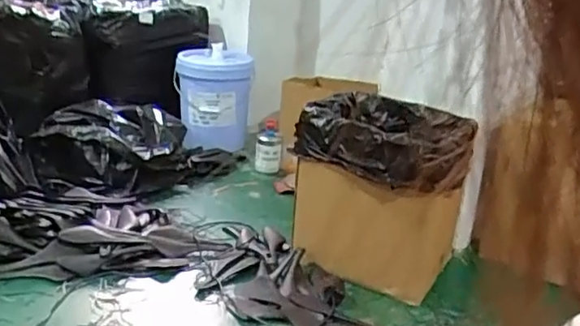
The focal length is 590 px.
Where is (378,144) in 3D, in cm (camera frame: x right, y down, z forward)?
(19.9, -4.1, 133.5)

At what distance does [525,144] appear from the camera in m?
1.55

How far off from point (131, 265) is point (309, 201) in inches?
18.39

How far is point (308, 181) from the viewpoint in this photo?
1424mm

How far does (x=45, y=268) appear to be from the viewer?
140.0 cm

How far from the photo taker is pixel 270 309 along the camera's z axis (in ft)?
4.42

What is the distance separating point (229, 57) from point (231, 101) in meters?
0.17

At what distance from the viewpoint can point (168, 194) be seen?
185.2cm

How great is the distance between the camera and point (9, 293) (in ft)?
4.35

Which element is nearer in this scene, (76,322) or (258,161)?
(76,322)

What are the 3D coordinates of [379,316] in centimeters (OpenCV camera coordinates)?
(21.2, 36.3, 139.5)

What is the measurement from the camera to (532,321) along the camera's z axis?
1360mm

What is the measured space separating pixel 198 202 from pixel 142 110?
13.97 inches

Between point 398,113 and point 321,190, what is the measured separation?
1.136 ft

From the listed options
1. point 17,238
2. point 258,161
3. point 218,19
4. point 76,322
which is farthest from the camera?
point 218,19

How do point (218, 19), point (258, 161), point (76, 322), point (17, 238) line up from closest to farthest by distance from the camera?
point (76, 322), point (17, 238), point (258, 161), point (218, 19)

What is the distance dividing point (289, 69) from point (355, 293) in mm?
1497

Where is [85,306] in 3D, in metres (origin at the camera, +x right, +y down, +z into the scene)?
(-0.452, 0.317, 1.308)

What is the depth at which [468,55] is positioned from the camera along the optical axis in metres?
1.59

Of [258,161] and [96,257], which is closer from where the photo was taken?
[96,257]

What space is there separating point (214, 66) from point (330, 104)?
29.60 inches

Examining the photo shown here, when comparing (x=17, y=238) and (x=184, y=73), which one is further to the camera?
(x=184, y=73)

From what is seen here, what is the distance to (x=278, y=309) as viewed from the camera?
1349mm
